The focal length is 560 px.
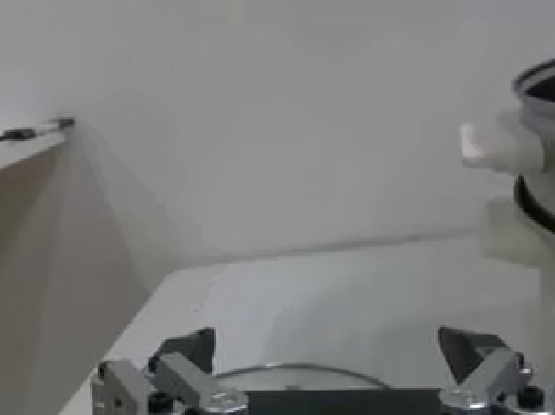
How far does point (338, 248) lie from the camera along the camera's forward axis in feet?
2.317

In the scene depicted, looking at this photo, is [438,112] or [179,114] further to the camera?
[179,114]

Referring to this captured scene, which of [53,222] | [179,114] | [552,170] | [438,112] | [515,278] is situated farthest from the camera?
[53,222]

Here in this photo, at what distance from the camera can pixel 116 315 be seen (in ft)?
2.628

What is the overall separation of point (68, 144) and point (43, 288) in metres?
0.221

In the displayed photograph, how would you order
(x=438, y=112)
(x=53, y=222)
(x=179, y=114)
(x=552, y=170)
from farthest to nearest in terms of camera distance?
(x=53, y=222) → (x=179, y=114) → (x=438, y=112) → (x=552, y=170)

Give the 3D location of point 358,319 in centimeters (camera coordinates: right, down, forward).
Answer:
(7.9, 10.9, 54.0)

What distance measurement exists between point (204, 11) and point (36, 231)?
38.3 centimetres

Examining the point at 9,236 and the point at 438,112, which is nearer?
the point at 438,112

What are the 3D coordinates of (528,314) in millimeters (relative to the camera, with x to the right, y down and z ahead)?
(224, 95, 486)

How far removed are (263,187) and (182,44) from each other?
0.196 m

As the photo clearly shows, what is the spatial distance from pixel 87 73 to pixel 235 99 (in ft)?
0.618

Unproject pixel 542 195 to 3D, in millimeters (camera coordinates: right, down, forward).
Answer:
(156, -7, 322)

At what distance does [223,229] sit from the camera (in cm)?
73.0

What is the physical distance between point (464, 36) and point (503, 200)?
28.7 cm

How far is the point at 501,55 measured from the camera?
598mm

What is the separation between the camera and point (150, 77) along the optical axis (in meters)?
0.682

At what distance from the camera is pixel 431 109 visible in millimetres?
632

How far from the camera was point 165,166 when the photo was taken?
0.716 m

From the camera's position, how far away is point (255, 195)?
2.320 ft

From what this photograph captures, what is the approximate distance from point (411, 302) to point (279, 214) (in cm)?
22.4

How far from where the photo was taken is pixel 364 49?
2.049 feet
